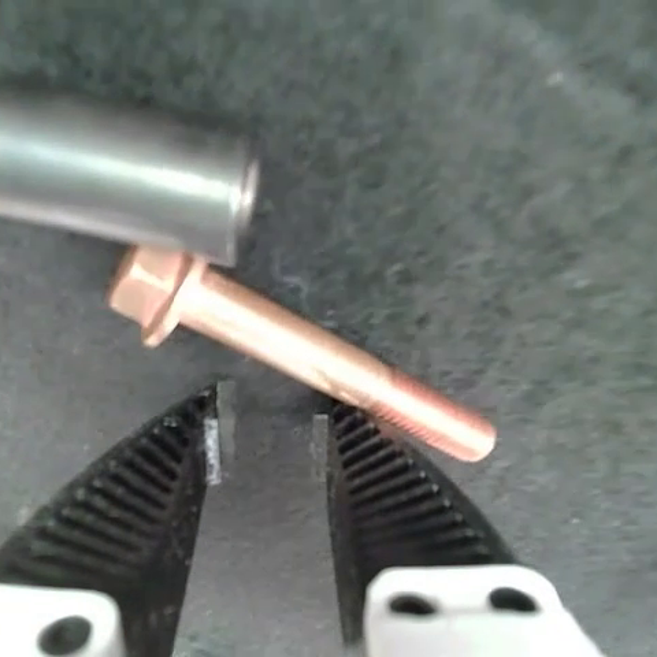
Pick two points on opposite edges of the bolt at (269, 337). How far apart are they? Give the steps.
Real size ≈ 7.6 cm
Opposite edges: (115, 281), (469, 410)
Size in pixels = sqrt((469 - 115)^2 + (410 - 281)^2) = 377 px
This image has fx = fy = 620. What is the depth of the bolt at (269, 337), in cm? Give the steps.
Depth = focal length * real size / size in pixels = 620 * 7.6 / 377 = 12.5 cm
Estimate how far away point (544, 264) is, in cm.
10.4
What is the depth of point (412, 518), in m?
0.090
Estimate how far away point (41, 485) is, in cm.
19.5
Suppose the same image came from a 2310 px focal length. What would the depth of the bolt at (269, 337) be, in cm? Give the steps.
Depth = focal length * real size / size in pixels = 2310 * 7.6 / 377 = 46.6 cm
